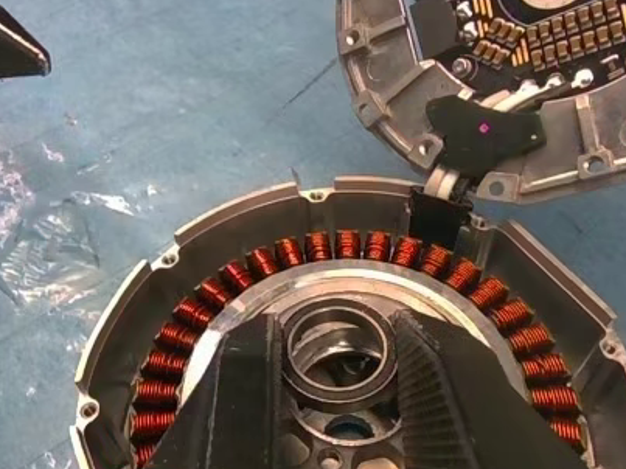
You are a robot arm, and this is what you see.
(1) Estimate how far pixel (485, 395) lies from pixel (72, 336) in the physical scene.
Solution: 11.1 cm
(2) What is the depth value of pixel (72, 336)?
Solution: 14.9 cm
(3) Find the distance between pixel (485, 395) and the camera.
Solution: 7.4 cm
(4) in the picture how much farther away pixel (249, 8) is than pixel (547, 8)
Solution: 12.4 cm
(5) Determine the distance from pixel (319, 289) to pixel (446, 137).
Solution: 4.1 cm
